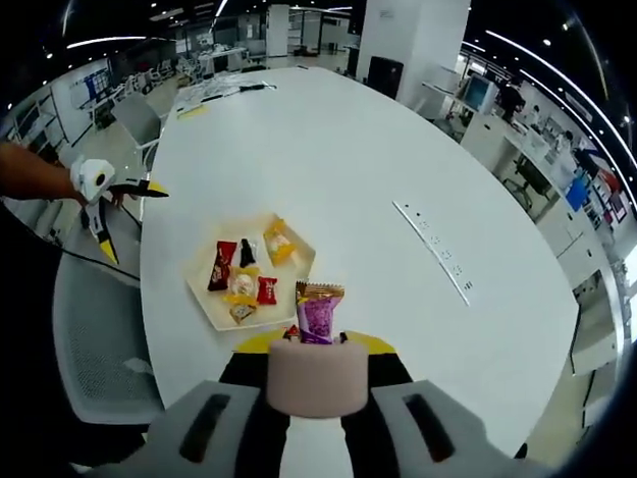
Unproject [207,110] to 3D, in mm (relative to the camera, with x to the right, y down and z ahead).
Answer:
(-510, -593, 765)

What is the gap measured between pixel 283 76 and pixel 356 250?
138.4cm

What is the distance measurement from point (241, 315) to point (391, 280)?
0.856ft

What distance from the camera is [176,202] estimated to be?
432 millimetres

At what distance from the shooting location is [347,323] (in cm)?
31.7

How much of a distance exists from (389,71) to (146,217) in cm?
286.3

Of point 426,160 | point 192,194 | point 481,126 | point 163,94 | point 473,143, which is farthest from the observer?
point 163,94

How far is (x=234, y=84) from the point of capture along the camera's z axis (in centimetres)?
100.1

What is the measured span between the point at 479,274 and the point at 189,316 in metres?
0.588

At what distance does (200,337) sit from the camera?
277 millimetres

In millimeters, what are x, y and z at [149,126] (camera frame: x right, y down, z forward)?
(-1233, -824, 1043)

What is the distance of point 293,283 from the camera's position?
0.343 metres

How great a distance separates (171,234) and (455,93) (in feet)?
9.197

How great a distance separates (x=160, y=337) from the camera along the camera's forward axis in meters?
0.263

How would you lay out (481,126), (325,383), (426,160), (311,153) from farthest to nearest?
1. (481,126)
2. (426,160)
3. (311,153)
4. (325,383)

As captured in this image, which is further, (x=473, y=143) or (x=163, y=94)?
(x=163, y=94)

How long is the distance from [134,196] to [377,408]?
0.505 meters

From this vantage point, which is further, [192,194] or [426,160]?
[426,160]

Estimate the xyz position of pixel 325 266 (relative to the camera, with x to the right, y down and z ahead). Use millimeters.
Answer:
(12, 48, 372)

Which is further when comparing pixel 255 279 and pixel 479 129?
pixel 479 129

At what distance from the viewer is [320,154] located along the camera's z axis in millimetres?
568

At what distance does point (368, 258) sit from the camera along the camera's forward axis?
1.273 ft

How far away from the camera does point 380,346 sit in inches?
3.52
